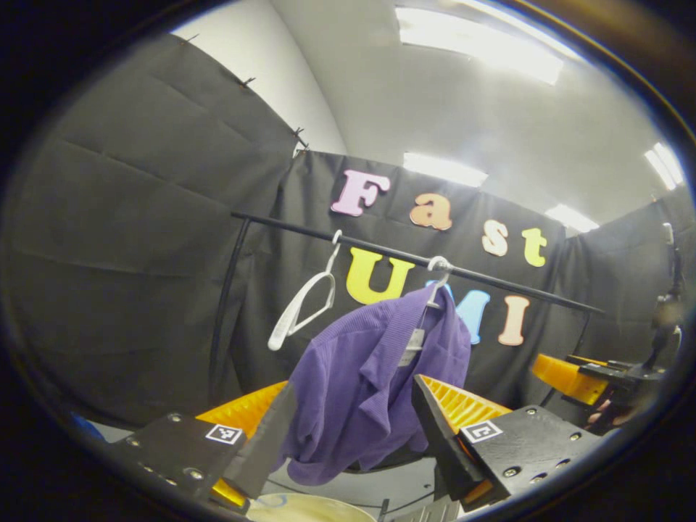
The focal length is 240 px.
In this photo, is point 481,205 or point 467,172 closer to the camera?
point 481,205

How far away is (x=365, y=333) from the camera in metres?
0.343

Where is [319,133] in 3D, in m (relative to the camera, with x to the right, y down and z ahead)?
(-0.294, -1.501, 2.057)

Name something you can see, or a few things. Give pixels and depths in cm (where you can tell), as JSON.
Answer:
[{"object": "purple jacket", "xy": [369, 385], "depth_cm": 32.4}, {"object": "black rail", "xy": [405, 255], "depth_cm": 44.9}, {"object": "laundry hamper", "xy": [306, 509]}, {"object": "empty white hanger", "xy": [306, 308]}]

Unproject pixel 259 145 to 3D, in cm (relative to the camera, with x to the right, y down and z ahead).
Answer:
(-48.7, -73.3, 107.2)

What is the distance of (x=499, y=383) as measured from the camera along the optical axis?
0.896 m

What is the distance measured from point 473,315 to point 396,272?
1.544ft

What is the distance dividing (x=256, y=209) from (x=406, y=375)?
111.8 cm

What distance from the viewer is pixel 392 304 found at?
1.200 feet

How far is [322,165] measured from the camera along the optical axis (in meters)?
1.353

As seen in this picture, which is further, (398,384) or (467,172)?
(467,172)

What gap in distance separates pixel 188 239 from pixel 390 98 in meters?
2.328

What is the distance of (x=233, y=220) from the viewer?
1.009 m

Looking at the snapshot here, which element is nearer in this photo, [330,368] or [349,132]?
[330,368]

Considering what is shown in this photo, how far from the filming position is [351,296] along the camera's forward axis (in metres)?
1.133

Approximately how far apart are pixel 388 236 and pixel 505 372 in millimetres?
1100

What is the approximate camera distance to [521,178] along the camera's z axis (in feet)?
7.522

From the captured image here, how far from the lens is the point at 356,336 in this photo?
1.113 feet
